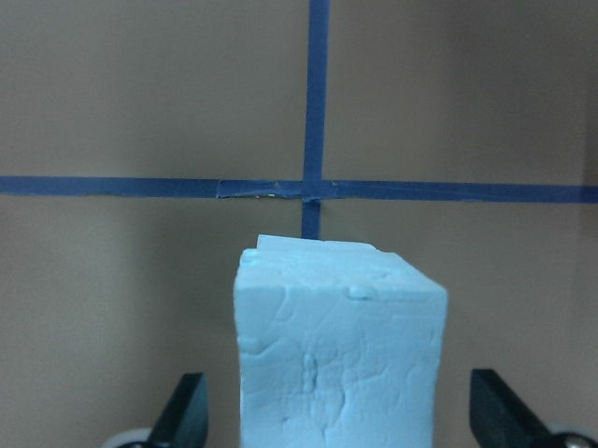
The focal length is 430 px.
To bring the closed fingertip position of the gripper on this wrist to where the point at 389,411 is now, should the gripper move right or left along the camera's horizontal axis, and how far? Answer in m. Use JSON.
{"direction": "right", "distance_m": 0.022}

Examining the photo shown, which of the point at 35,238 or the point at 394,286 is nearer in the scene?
the point at 394,286

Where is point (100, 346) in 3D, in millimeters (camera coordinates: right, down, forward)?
(-122, 73, 262)

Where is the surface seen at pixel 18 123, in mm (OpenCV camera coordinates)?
(-162, -59, 248)

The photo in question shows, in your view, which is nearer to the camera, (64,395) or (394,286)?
(394,286)

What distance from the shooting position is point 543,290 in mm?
268

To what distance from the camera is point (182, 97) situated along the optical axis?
0.250 metres

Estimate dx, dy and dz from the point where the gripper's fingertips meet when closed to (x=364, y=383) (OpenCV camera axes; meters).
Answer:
(0.012, 0.002, 0.004)

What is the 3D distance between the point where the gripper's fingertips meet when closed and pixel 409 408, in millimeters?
38

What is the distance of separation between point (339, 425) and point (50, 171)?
21.2cm

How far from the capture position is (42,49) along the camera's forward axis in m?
0.243

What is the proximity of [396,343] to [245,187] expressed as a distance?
5.14 inches

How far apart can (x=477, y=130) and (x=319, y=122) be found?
94 millimetres

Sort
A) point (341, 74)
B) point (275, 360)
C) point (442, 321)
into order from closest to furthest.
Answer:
point (275, 360) < point (442, 321) < point (341, 74)

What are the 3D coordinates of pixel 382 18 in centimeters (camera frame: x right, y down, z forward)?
(4.6, -11.7, 24.5)

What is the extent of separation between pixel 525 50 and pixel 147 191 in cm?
23.5

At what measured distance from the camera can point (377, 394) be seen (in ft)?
0.545

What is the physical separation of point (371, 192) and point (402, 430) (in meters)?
0.130

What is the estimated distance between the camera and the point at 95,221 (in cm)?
25.6

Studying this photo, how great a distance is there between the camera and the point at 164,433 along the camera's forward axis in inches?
4.38

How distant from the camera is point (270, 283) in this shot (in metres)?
0.160

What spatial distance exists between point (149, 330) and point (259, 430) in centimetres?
13.0

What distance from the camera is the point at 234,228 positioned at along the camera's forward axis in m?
0.257

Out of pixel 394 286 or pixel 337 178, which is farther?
pixel 337 178

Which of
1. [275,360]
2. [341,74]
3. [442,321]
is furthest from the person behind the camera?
[341,74]

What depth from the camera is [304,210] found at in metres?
0.254

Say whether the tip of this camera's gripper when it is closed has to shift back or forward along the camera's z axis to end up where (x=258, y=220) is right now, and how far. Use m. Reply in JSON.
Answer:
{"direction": "forward", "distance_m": 0.096}
